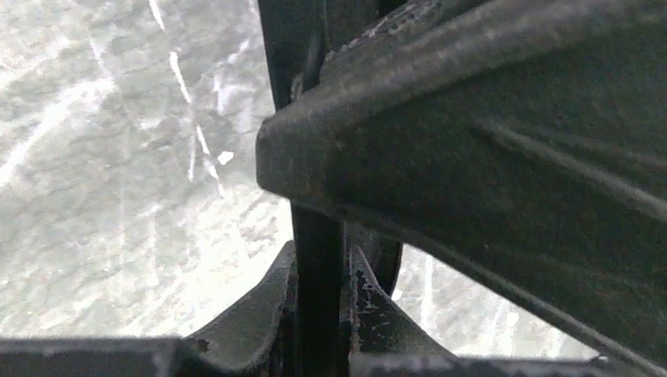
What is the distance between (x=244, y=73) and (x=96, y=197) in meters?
0.105

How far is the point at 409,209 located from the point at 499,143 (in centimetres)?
1.7

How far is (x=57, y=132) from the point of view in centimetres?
24.9

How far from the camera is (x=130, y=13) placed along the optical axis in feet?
0.870

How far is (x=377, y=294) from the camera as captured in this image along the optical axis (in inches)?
3.96

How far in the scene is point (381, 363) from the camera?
0.034 metres

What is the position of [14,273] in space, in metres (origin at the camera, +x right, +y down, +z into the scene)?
(-0.152, 0.041, 0.240)

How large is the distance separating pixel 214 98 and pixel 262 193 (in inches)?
2.35

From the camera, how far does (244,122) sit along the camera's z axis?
28.9 cm

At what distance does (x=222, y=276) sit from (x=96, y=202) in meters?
0.076

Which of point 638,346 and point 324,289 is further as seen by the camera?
point 324,289

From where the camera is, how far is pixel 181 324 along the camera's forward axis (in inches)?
10.71

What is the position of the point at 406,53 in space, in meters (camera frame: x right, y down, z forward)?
(0.009, -0.017, 0.062)

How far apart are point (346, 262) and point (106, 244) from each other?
0.185 meters

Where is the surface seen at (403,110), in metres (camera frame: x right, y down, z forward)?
(0.009, -0.010, 0.061)

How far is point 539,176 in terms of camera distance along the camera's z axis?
62 mm

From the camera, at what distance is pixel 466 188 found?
6.6 cm

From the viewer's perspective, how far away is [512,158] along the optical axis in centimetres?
6.1

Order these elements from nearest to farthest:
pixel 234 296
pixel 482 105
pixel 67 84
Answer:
pixel 482 105 → pixel 67 84 → pixel 234 296

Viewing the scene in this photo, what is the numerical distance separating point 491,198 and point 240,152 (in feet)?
0.769

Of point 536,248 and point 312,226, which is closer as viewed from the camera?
point 536,248

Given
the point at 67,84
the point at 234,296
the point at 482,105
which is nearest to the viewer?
the point at 482,105

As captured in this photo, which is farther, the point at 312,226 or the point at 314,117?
the point at 312,226
